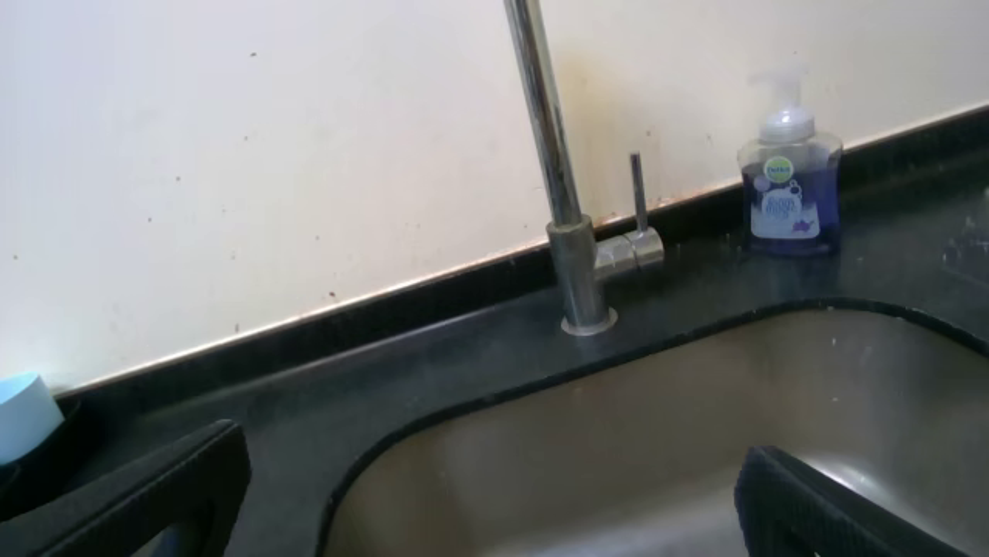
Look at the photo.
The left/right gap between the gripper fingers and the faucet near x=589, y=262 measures 73 mm to the right.
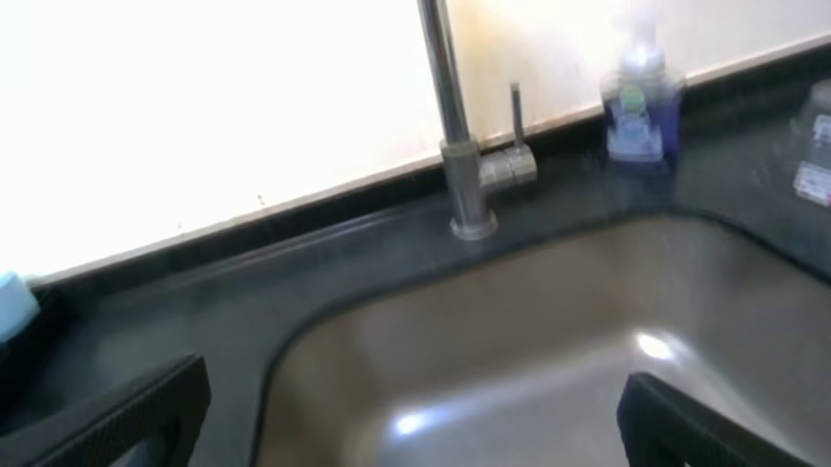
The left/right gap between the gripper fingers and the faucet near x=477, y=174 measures 57 mm to the right.
